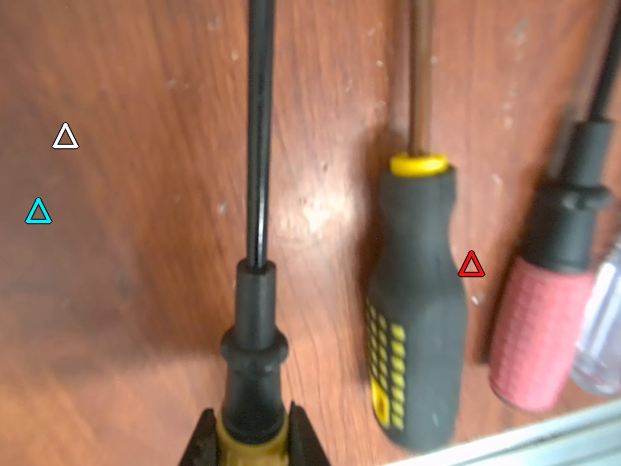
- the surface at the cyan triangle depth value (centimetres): 7.4
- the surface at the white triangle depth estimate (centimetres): 7.0
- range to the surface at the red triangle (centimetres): 12.5
